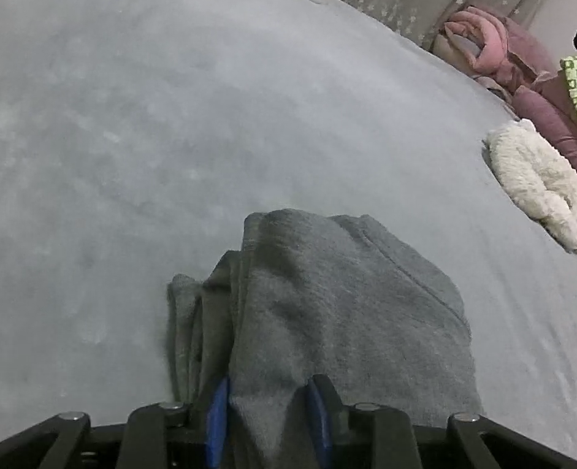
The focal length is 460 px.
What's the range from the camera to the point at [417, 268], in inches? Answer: 7.6 inches
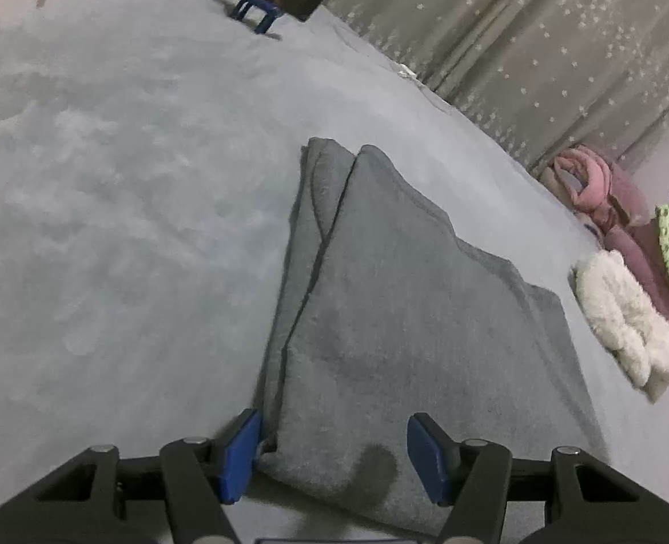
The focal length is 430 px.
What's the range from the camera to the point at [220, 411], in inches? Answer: 5.6 inches
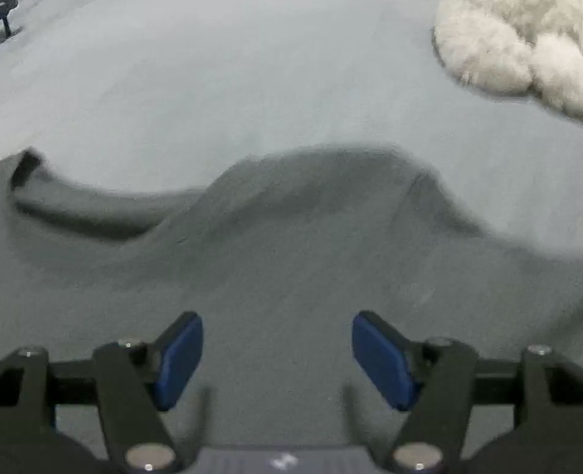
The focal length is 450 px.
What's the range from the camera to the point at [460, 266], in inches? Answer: 8.6 inches
